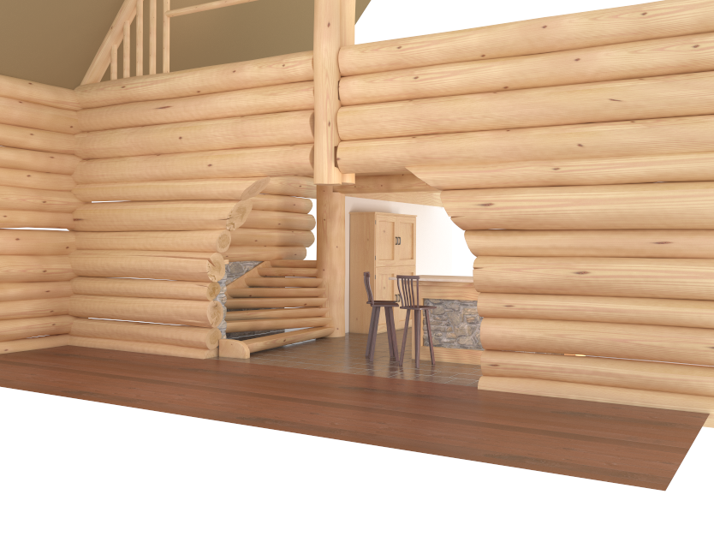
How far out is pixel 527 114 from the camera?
29.6 feet

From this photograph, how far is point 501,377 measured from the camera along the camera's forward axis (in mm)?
9279

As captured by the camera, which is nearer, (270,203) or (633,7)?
(633,7)

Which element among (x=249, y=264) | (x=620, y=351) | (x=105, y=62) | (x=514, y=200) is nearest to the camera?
(x=620, y=351)

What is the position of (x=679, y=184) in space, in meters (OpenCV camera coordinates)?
(3.52, -0.91, 8.21)

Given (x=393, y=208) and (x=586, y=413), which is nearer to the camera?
(x=586, y=413)

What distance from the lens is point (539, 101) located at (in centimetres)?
891

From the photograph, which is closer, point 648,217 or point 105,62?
point 648,217

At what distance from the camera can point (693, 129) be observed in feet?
26.4

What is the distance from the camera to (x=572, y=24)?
28.6ft

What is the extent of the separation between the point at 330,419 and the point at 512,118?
13.9 feet

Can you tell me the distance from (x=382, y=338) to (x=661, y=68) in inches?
295

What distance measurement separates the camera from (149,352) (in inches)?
480

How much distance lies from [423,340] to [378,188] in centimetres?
344

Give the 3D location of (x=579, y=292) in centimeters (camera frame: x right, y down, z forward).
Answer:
(258, 28, 878)

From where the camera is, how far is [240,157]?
11.2 m

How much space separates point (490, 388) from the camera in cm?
922

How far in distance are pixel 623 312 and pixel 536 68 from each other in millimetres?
3058

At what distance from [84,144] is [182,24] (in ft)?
9.42

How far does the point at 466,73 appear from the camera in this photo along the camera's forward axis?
946 centimetres

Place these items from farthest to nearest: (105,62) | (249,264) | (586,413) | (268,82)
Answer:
1. (249,264)
2. (105,62)
3. (268,82)
4. (586,413)

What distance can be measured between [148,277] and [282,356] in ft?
8.38

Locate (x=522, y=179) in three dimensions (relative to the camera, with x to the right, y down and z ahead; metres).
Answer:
(2.00, -1.07, 9.10)
